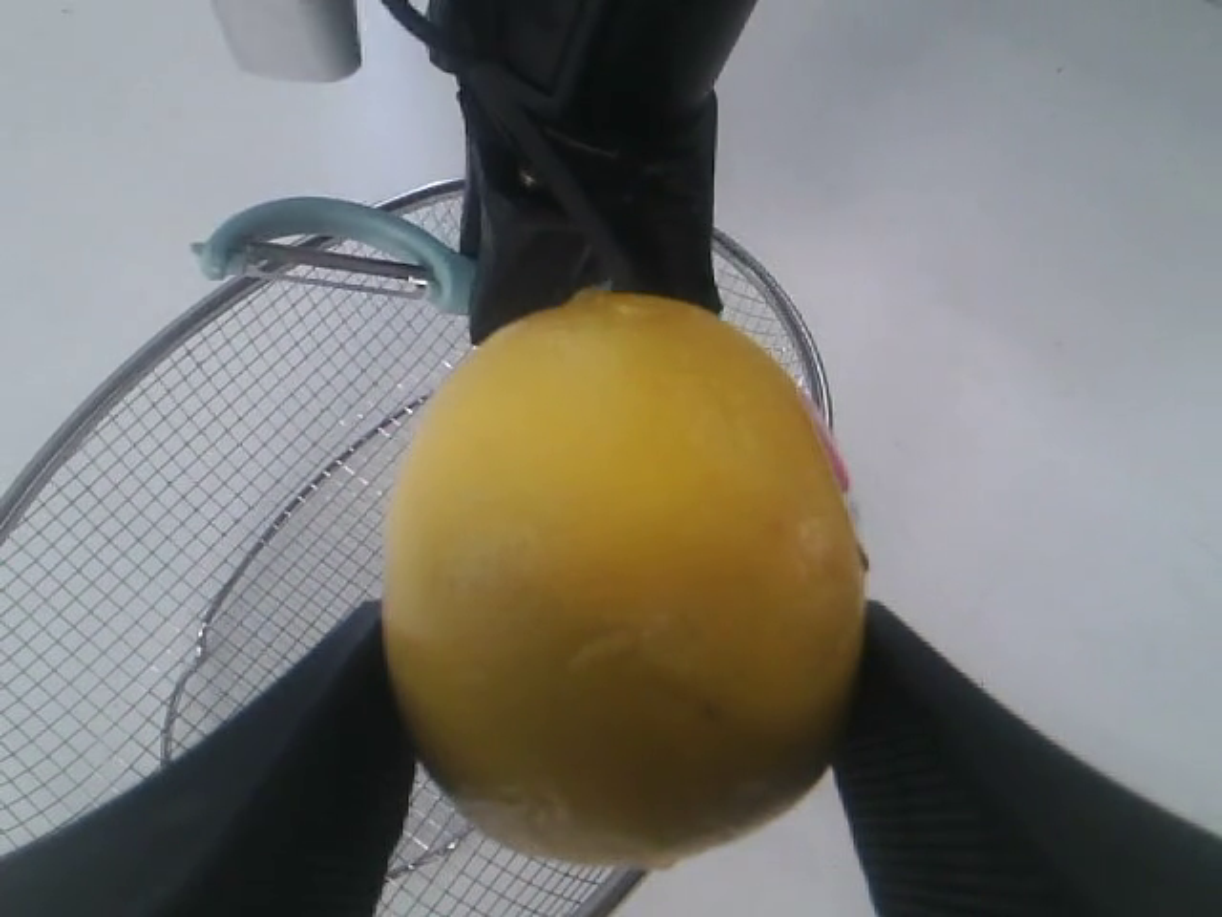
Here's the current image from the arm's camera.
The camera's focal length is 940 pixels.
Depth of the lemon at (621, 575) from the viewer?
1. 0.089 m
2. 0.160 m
1
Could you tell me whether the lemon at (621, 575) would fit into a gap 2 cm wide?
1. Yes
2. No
2
